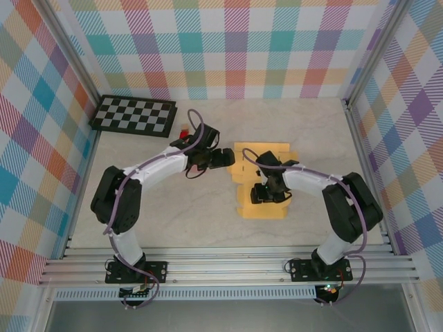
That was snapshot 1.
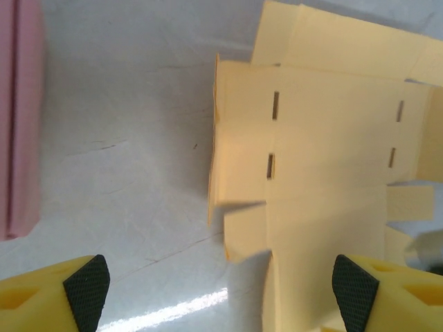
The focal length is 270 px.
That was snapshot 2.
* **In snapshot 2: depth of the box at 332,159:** 23.6 cm
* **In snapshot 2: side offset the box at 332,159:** right 10.0 cm
